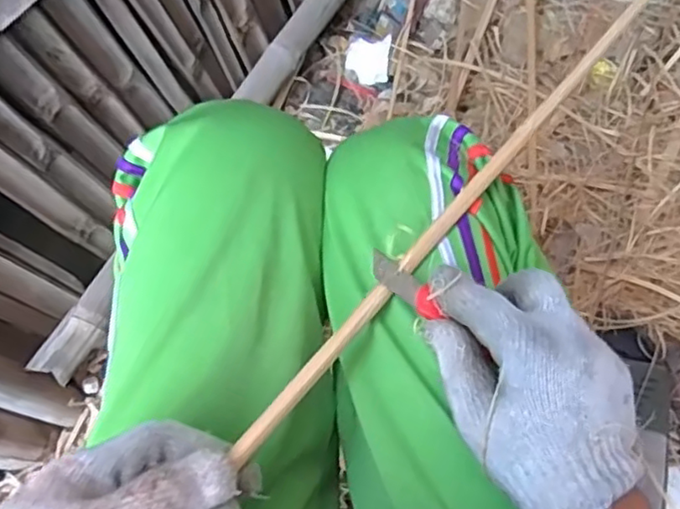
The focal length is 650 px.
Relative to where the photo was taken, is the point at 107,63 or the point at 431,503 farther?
the point at 107,63

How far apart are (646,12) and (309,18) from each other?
0.476m

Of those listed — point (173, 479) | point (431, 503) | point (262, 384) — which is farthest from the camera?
point (262, 384)

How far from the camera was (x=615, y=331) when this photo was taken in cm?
73.3

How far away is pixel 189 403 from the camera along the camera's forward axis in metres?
0.411

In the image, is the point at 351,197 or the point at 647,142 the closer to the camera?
the point at 351,197

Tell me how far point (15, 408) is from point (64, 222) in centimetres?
21.1

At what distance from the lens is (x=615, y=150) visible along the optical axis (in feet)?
2.675

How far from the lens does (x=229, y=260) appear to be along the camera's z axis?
1.377 feet

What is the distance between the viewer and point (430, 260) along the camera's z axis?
0.419 meters

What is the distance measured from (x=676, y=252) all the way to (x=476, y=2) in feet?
1.611

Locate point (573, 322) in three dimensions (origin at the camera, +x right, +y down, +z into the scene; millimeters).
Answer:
(133, 39, 350)

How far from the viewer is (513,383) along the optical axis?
1.097 feet

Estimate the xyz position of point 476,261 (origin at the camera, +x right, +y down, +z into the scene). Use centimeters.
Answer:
(9.4, 0.5, 42.5)

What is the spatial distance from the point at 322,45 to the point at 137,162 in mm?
599

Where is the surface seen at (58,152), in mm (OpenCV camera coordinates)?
(-285, -104, 724)

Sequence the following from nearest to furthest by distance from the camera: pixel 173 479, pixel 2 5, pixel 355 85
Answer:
pixel 173 479
pixel 2 5
pixel 355 85

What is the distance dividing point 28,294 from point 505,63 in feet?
2.239

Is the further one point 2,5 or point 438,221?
point 2,5

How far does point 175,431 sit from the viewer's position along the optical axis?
354 mm

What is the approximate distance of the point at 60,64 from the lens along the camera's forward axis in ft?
2.287

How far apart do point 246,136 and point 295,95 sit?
541 mm

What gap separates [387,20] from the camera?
3.263 ft
